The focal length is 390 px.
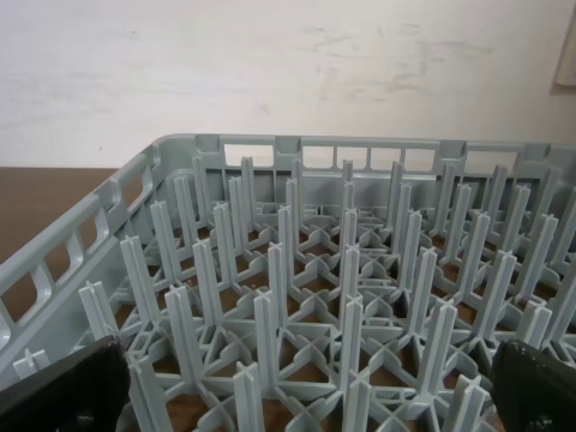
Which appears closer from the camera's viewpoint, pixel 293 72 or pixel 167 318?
pixel 167 318

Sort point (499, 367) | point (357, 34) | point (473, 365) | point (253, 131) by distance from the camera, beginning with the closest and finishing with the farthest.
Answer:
point (499, 367), point (473, 365), point (357, 34), point (253, 131)

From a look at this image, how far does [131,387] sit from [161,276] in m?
0.199

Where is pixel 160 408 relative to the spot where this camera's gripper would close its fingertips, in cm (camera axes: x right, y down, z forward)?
(-7.2, 6.6, 11.1)

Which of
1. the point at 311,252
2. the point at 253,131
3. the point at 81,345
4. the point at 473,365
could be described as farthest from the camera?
the point at 253,131

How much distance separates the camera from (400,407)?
0.243 meters

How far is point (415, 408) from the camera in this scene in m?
0.246

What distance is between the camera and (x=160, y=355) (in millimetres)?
295

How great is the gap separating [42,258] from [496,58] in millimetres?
576

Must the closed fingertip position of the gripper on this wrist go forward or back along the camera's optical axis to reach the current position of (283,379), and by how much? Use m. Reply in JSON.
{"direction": "forward", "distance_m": 0.182}

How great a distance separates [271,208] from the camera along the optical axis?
48.5cm

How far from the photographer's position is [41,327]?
0.875ft

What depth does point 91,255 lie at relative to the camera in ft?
1.068

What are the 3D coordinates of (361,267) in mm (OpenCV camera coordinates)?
(73, 50, 381)

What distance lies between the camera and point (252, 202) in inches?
17.94

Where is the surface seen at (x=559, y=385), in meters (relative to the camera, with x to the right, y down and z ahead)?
(0.050, 0.031, 0.068)

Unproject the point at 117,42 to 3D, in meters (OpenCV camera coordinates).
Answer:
(-0.239, -0.243, 0.558)

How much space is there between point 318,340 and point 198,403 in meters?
0.094

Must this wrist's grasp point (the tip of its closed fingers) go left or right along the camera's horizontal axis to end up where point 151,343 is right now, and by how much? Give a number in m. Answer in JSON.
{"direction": "left", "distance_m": 0.109}

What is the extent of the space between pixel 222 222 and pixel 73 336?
0.142 m

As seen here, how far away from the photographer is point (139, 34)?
0.550m

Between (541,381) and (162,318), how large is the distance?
11.69 inches

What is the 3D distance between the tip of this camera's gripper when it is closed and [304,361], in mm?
202

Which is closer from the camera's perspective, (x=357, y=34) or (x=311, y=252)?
(x=311, y=252)

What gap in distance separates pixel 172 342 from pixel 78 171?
46.3 centimetres

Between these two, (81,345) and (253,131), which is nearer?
(81,345)

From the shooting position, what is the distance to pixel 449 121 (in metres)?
0.570
